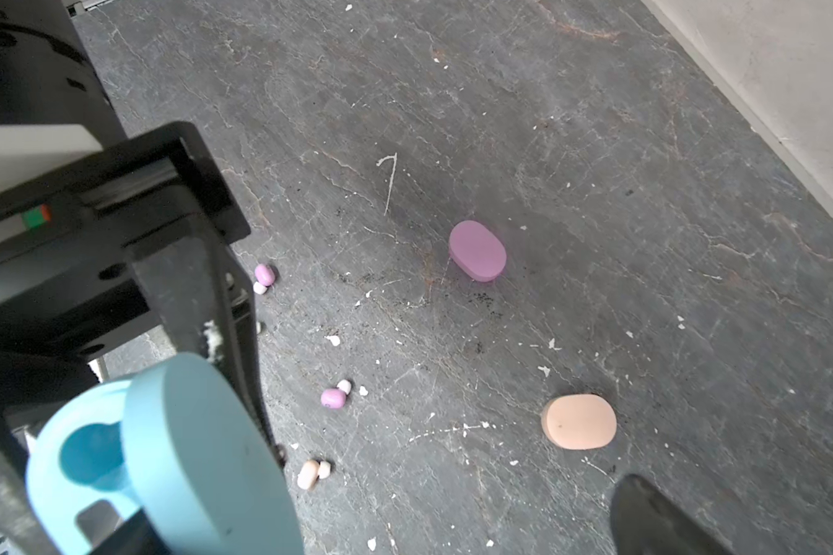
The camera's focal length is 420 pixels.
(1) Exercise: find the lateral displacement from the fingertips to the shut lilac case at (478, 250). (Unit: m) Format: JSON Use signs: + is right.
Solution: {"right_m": 0.05}
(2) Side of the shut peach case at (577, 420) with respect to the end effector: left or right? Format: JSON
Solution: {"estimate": "right"}
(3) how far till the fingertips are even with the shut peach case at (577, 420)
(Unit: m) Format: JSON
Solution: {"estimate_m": 0.19}
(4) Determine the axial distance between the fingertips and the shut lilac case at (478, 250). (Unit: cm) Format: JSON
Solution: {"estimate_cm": 29}
